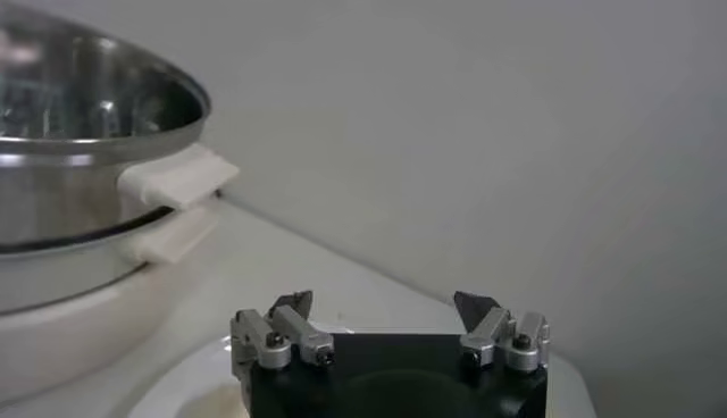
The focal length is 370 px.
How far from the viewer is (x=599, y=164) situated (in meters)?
0.450

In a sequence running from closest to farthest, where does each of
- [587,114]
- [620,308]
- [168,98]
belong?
[168,98]
[587,114]
[620,308]

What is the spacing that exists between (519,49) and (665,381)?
20.28 inches

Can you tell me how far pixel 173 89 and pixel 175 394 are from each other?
11.27 inches

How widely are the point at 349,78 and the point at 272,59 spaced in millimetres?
120

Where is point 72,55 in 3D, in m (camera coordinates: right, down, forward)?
(-0.304, -0.160, 0.379)

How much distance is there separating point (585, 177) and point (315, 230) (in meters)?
0.397

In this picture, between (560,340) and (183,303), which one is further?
(560,340)

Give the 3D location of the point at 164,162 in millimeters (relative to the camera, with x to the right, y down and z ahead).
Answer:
(-142, -33, 257)

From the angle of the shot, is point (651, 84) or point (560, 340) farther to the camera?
point (560, 340)

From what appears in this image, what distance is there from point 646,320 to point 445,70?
43.8 centimetres

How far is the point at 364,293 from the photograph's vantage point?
513 mm

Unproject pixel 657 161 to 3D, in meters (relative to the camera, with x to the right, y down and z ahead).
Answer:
(0.337, -0.057, 0.430)

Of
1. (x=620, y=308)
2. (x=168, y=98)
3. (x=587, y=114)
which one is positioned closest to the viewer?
(x=168, y=98)

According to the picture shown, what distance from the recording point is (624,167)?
0.443m

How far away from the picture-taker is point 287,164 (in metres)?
0.587

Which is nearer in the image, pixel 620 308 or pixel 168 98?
pixel 168 98

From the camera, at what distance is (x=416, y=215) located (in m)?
0.554

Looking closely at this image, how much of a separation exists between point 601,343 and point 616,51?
403mm

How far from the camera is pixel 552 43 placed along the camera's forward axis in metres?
0.415

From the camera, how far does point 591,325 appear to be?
1.765 feet

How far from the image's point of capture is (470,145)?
0.488m

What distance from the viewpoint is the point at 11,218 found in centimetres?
21.0
